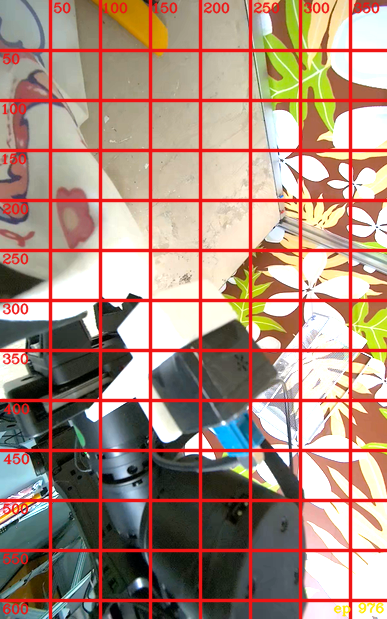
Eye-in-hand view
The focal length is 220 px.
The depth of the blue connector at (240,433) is 7.7 cm.
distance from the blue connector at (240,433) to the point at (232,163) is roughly 47.5 cm
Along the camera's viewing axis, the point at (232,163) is 42.1 cm out.
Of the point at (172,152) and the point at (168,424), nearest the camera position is the point at (168,424).
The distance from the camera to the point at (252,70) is 34.0 cm.
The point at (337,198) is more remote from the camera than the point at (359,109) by 17.8 cm.
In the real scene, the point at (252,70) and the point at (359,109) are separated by 16.9 cm, point to point.
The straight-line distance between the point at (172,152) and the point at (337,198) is 39.7 cm.
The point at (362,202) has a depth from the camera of 48.3 cm.
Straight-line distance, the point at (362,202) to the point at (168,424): 60.6 cm.
